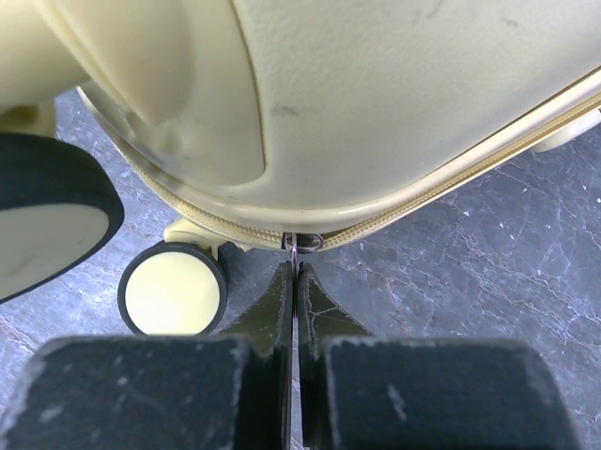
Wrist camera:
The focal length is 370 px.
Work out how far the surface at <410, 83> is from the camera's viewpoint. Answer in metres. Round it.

about 0.07 m

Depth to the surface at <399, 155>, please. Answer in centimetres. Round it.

about 9 cm

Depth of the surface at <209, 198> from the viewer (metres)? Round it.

about 0.11 m

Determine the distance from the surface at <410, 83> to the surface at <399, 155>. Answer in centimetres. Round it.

about 2 cm

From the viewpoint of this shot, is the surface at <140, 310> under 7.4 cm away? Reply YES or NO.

NO

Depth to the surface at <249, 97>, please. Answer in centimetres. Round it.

about 6 cm

